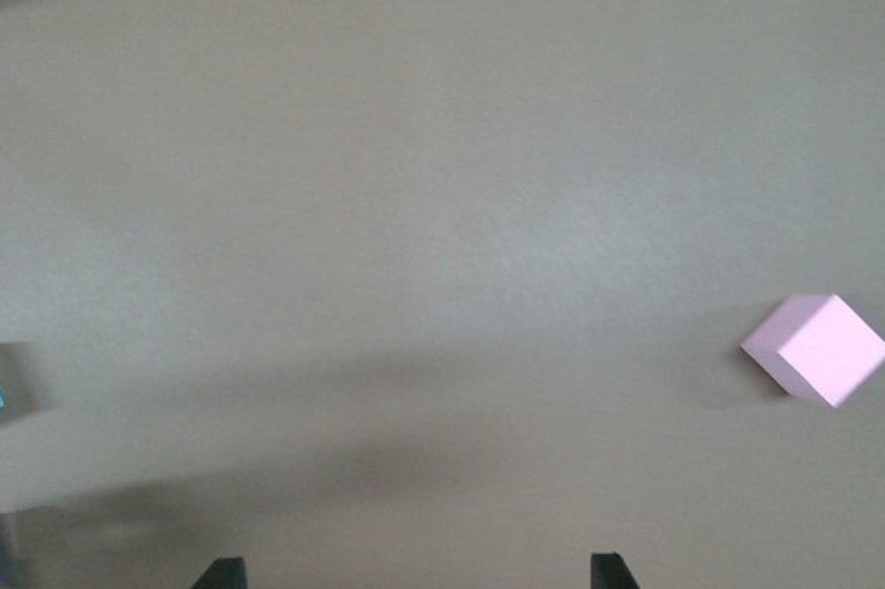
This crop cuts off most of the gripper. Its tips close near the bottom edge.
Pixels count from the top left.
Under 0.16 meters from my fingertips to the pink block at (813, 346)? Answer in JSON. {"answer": false}
